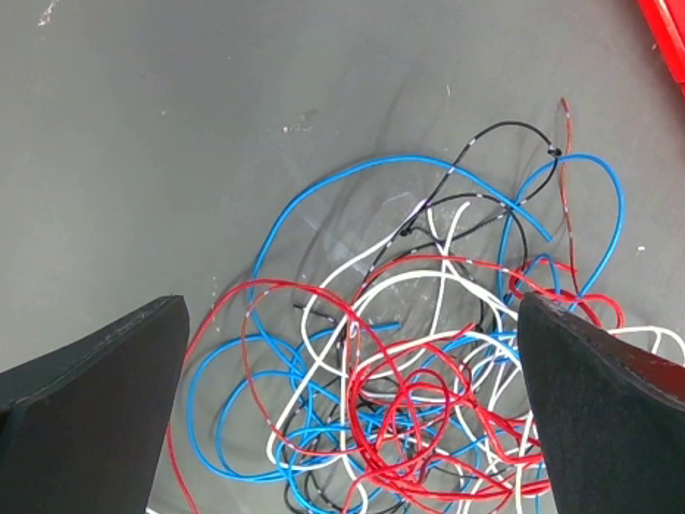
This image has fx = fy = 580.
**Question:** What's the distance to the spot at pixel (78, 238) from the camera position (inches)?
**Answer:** about 10.0 in

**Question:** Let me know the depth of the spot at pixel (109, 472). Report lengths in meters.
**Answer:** about 0.105 m

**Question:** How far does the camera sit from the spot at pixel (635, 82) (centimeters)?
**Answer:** about 28.8 cm

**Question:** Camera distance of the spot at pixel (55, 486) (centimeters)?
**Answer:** about 8.7 cm

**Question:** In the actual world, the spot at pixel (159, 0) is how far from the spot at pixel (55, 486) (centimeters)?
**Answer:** about 20.8 cm

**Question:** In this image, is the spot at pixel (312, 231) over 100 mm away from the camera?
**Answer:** yes

